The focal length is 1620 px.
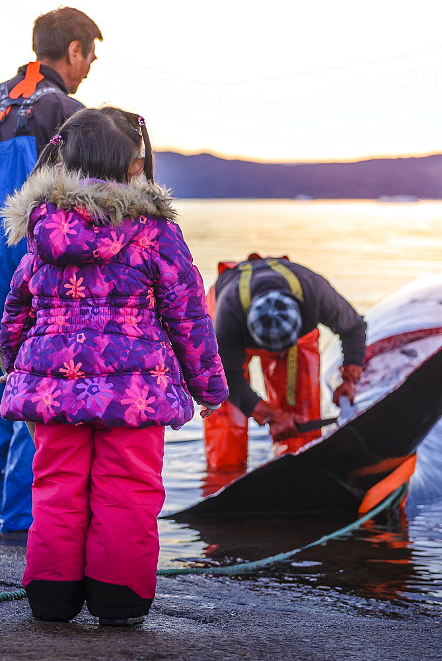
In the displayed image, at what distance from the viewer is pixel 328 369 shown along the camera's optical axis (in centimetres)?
1536

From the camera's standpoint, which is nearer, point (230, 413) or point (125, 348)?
point (125, 348)

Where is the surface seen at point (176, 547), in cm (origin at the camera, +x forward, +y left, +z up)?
(755, 21, -101)

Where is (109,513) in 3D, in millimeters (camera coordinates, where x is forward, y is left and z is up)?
(4190, 288, -472)

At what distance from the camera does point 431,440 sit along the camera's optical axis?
10353mm

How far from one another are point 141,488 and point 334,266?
38.6 metres

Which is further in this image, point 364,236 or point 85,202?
point 364,236

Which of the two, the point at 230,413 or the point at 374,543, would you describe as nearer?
the point at 374,543

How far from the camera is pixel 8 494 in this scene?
617cm

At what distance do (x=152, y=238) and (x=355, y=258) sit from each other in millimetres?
43954

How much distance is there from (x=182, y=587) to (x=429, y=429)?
109 inches

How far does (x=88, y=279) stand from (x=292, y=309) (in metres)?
4.28

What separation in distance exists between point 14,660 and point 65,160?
1.50 m

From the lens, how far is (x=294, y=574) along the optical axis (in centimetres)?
662

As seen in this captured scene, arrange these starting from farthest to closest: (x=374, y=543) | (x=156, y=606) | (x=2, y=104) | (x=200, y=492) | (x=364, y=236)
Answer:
1. (x=364, y=236)
2. (x=200, y=492)
3. (x=374, y=543)
4. (x=2, y=104)
5. (x=156, y=606)

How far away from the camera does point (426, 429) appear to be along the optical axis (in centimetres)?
805

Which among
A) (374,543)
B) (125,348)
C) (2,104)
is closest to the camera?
(125,348)

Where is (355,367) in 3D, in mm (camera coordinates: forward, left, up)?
(8918, -741, -205)

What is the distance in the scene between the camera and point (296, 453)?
7.85 metres

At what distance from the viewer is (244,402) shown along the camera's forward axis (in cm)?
883

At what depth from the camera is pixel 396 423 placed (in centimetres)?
775

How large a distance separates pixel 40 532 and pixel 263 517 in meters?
4.35

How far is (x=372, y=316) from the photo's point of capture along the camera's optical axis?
1606cm
